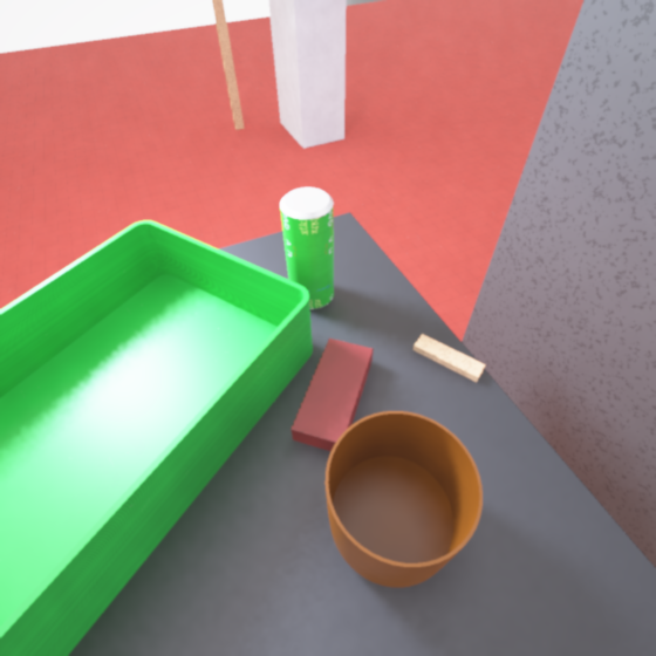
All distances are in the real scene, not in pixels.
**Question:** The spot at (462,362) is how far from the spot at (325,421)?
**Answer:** 16.0 cm

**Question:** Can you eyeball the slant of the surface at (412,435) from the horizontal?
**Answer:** 89°

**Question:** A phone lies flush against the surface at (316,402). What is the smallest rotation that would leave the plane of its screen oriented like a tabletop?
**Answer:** 0°

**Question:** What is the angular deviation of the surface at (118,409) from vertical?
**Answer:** 90°

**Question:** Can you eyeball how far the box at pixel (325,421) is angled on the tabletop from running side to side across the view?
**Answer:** 72°

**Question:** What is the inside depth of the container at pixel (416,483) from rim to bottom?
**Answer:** 7.4 cm

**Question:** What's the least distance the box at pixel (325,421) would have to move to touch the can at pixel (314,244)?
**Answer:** 6.2 cm

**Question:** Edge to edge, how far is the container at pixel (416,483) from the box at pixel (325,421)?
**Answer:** 1.4 cm

